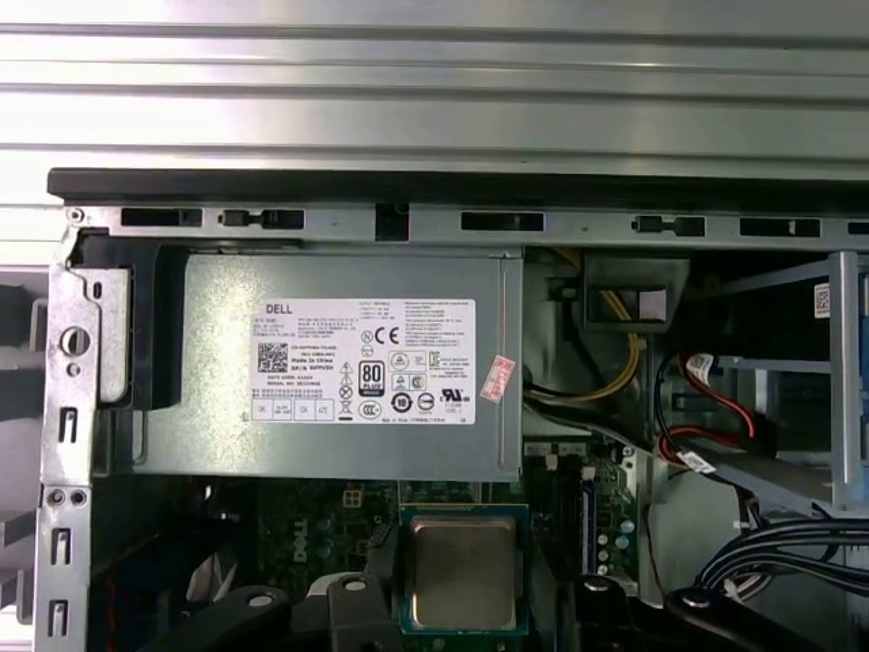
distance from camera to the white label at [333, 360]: 18cm.
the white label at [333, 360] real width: 4cm.
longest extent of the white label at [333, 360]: 8cm.
